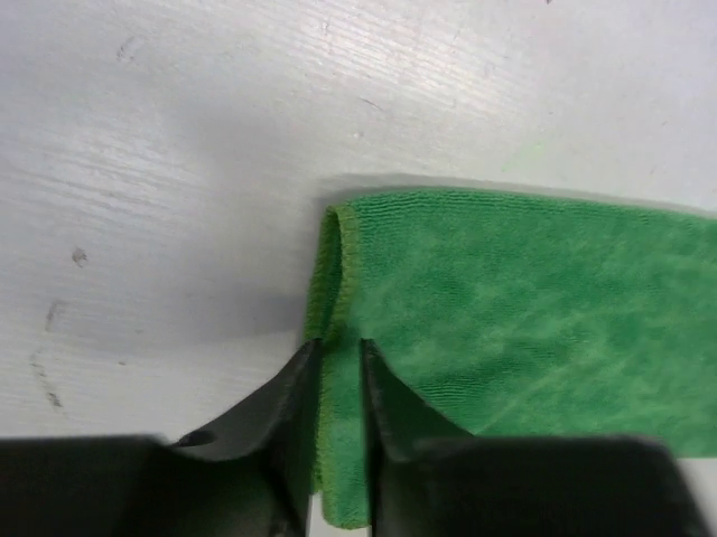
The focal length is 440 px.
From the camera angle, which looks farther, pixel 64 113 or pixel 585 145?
pixel 585 145

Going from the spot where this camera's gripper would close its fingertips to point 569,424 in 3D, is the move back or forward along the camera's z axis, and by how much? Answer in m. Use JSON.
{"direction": "forward", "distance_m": 0.063}

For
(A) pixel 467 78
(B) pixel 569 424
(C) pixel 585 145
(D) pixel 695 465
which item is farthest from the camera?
(D) pixel 695 465

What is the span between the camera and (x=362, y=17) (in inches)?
4.85

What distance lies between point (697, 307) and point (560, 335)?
75 mm

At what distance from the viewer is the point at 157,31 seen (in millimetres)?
113

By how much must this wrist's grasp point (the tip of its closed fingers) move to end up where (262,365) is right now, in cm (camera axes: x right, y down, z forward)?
(-3.0, 1.0, 1.4)

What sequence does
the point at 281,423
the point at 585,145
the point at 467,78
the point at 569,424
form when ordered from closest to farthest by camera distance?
the point at 281,423 < the point at 467,78 < the point at 585,145 < the point at 569,424

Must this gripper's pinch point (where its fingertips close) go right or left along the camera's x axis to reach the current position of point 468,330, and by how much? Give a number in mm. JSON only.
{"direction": "right", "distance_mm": 48}

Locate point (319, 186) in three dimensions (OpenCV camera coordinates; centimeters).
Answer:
(-1.5, -2.8, 14.0)

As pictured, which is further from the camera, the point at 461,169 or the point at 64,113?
the point at 461,169

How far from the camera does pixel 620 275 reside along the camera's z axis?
7.15 inches

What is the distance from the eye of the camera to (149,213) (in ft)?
0.428

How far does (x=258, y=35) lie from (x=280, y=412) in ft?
0.325

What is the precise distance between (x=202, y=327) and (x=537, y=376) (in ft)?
0.460

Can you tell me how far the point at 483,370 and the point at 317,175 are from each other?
0.343 ft

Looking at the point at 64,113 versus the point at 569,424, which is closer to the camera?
the point at 64,113

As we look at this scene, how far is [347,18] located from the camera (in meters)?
0.123

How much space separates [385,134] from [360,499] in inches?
5.85

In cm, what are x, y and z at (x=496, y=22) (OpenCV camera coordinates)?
(4.0, -7.7, 13.3)

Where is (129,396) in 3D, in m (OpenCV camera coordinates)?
(-0.084, 0.044, 0.154)

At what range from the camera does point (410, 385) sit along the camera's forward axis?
174mm

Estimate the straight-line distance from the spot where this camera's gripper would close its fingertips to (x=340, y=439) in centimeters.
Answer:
4.8

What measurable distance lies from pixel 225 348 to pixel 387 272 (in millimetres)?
64

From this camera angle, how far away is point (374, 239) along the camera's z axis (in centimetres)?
14.2

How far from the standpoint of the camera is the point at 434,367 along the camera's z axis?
173mm

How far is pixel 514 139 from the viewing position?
151 millimetres
